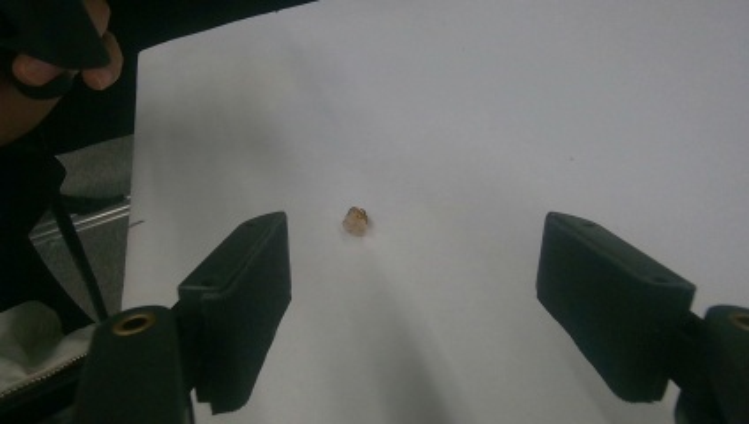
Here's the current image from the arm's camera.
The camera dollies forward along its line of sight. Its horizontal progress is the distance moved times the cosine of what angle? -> 51 deg
